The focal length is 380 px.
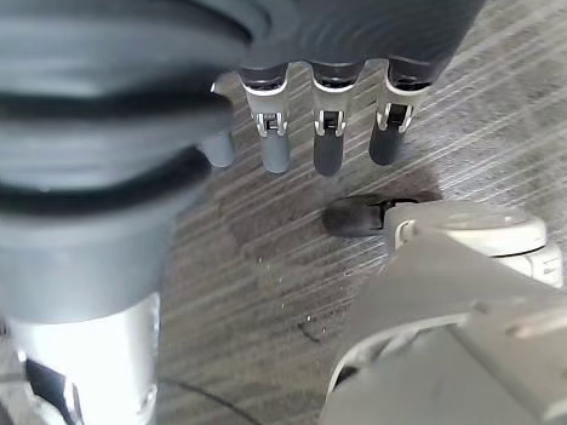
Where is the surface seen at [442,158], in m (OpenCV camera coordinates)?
(0.225, -0.077, 0.535)

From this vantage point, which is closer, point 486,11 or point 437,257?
point 437,257

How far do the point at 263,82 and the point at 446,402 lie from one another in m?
0.13

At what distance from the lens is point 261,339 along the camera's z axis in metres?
0.65

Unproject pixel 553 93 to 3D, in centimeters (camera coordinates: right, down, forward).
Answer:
(35.1, -15.4, 49.0)

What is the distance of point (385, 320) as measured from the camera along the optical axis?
16.6cm

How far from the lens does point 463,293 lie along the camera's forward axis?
163mm

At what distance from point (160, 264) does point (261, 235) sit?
0.54 meters

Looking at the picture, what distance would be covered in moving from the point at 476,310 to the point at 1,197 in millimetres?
151

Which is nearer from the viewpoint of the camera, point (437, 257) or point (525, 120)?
point (437, 257)

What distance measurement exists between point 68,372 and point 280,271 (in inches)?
21.81

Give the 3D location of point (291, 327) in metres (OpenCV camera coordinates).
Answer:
(0.013, 0.193, 0.632)

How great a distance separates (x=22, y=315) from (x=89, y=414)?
2.8 centimetres

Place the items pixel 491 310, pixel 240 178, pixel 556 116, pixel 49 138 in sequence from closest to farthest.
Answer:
pixel 49 138 < pixel 491 310 < pixel 556 116 < pixel 240 178

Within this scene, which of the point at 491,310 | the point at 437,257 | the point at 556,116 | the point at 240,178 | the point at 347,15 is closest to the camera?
the point at 347,15

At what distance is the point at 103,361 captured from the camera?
0.245 feet

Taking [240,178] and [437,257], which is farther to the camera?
[240,178]

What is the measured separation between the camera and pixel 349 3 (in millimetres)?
71

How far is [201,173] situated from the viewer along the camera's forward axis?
7.2 cm

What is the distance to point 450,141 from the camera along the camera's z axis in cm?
53.0

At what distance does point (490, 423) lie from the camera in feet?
0.34

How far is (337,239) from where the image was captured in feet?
1.93
